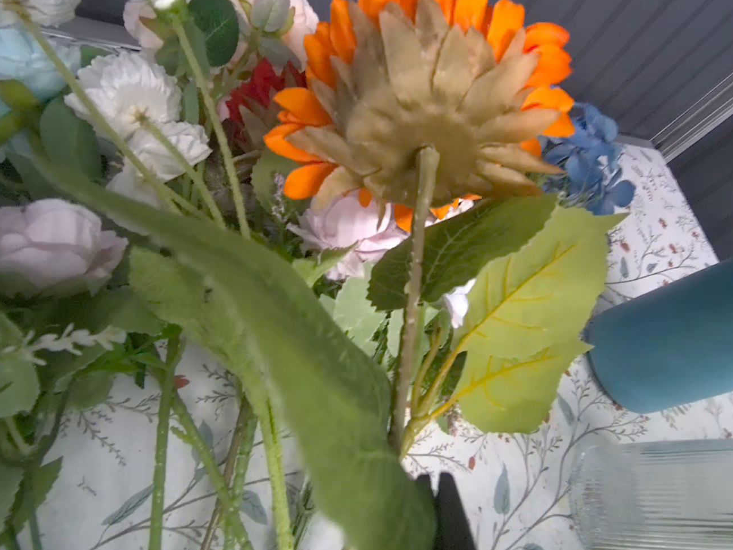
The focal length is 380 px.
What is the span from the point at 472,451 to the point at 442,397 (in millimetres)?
73

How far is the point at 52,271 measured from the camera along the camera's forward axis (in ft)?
0.532

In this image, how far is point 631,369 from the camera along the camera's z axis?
0.984 ft

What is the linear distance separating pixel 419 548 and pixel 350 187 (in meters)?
0.106

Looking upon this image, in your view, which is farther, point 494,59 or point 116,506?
point 116,506

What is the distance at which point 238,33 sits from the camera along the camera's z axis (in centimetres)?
27.3

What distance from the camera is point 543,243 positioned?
0.772 ft

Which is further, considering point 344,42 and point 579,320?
point 579,320

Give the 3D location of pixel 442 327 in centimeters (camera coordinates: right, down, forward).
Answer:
(5.0, 3.1, 23.9)

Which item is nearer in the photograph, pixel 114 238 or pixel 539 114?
pixel 539 114

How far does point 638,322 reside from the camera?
0.295m

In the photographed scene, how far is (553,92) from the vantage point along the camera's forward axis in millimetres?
121

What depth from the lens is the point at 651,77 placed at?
48.3 cm

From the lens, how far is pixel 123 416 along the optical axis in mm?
231

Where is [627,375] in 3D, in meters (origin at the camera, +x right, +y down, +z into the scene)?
(0.233, 0.084, 0.304)

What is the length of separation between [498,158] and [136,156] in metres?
0.206

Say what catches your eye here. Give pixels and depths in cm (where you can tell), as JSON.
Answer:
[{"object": "long green leaf", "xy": [300, 349]}, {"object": "orange flower", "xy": [418, 85], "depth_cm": 11.2}]

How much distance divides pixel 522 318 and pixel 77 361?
0.741 feet
